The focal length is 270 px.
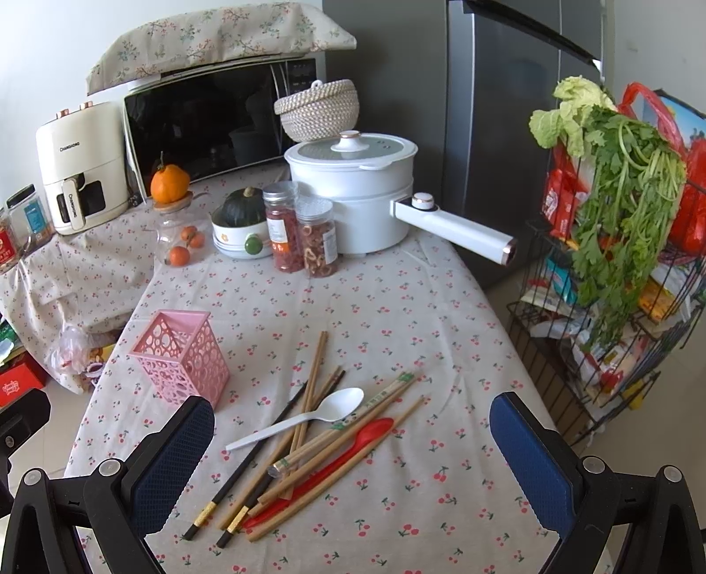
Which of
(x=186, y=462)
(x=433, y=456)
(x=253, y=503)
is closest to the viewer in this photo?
(x=186, y=462)

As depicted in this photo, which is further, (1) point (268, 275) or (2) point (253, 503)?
(1) point (268, 275)

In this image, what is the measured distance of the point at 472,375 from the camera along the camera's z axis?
0.375 m

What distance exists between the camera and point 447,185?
0.714 metres

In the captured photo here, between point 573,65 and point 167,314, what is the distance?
1.261 metres

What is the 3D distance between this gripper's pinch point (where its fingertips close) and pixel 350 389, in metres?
0.236

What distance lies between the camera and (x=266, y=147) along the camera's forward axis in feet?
2.324

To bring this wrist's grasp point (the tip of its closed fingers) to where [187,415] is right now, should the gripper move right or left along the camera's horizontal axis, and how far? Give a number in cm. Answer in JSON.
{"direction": "left", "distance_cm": 5.3}

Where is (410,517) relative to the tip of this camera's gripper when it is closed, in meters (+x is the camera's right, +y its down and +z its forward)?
(0.049, 0.163, 0.115)

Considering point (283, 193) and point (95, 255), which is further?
point (95, 255)

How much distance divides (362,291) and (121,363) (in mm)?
401

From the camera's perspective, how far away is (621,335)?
1.009 ft

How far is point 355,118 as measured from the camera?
59.1 cm

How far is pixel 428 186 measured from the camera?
767mm

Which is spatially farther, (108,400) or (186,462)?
(108,400)

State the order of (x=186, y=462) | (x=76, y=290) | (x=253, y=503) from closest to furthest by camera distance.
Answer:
(x=186, y=462), (x=253, y=503), (x=76, y=290)

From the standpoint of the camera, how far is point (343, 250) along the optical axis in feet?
1.871

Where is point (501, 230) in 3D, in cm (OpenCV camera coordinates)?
(41.7, -18.9, 85.1)

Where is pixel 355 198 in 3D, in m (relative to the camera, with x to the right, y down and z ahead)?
(0.001, -0.156, 0.505)

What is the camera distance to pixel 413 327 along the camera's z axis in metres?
0.449

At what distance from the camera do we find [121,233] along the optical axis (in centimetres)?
63.2

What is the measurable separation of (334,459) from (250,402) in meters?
0.125

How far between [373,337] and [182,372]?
0.815 feet

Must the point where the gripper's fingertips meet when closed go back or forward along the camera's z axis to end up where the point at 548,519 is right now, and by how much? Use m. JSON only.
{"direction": "back", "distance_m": 0.069}

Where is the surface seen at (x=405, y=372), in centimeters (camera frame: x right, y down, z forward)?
(6.1, 9.1, 38.6)

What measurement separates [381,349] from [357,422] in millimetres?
119

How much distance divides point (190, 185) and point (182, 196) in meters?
0.148
